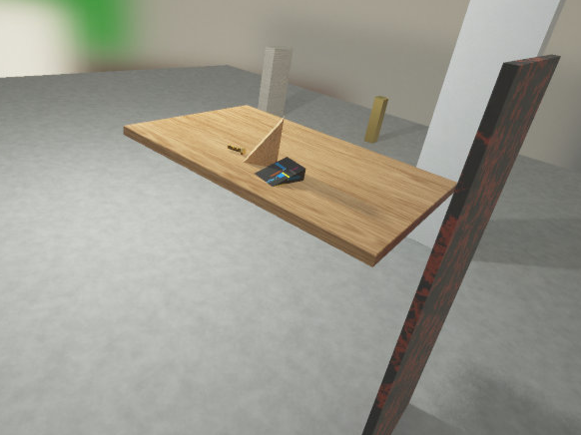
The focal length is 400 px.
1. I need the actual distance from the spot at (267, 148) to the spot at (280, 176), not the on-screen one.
about 95 millimetres
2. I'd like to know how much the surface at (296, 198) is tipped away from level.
about 0 degrees
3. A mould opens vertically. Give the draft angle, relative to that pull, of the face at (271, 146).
about 0 degrees
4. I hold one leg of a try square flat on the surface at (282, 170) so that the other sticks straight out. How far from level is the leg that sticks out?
about 71 degrees
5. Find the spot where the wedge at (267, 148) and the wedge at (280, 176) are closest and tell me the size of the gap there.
about 9 millimetres
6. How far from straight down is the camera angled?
about 60 degrees
